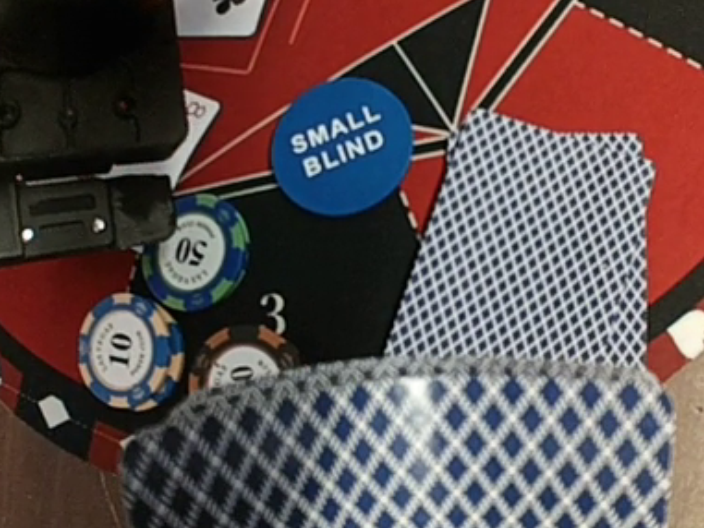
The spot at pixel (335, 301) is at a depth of 19.6 cm.
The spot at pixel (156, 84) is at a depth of 15.8 cm.
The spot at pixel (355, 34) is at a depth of 21.3 cm.
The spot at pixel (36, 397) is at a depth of 22.3 cm.
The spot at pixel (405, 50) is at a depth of 20.6 cm.
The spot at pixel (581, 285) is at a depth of 17.3 cm.
